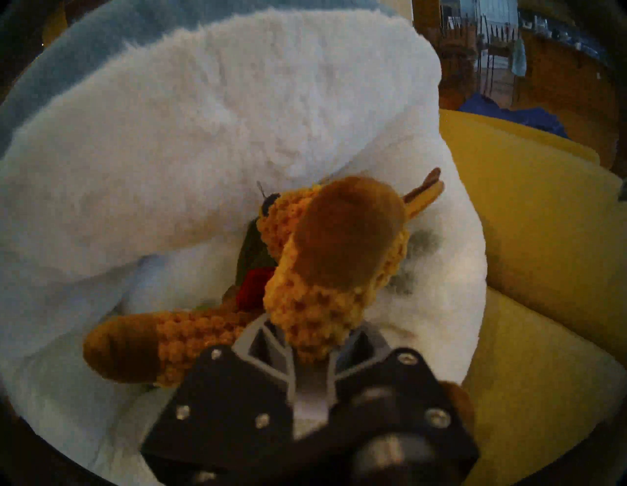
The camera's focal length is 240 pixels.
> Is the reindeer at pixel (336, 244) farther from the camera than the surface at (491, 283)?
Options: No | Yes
No
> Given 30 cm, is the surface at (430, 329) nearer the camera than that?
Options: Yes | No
Yes
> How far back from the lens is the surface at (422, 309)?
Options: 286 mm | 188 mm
188 mm
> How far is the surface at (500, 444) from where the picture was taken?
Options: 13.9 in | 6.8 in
6.8 in
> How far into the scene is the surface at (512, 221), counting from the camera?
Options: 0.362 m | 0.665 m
0.362 m
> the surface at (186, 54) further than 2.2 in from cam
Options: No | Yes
Yes
